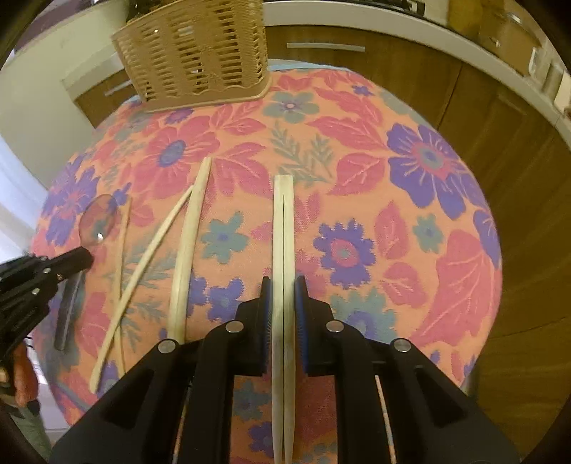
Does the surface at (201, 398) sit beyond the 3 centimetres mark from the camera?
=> yep
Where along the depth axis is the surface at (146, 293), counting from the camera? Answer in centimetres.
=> 13.3 centimetres
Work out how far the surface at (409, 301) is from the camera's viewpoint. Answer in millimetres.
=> 120 millimetres
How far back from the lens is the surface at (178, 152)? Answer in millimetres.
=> 192 millimetres
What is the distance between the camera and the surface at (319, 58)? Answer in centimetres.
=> 32.4 centimetres
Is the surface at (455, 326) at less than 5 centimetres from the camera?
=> nope
